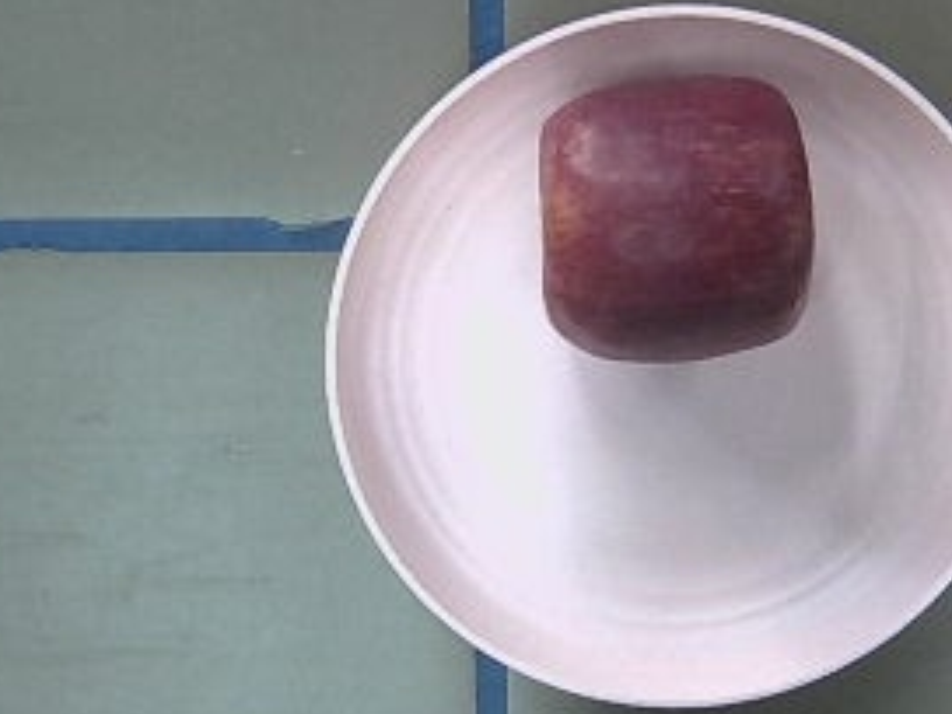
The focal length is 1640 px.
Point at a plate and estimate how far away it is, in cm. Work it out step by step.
Position in the image: (673, 537)
Edges: (680, 5), (680, 705)
Span in pixels = 705 - 5 = 700 px
Actual span ≈ 19.6 cm
Depth = focal length × actual span / span in pixels = 1640 × 19.6 / 700 = 45.9 cm
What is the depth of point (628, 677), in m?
0.473
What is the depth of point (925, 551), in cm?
46.9
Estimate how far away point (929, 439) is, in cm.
47.3
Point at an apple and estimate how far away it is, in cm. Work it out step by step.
Position in the image: (673, 180)
Edges: (672, 79), (682, 359)
Span in pixels = √((682 - 672)² + (359 - 79)²) = 280 px
Actual span ≈ 7.0 cm
Depth = focal length × actual span / span in pixels = 1640 × 7.0 / 280 = 41.0 cm
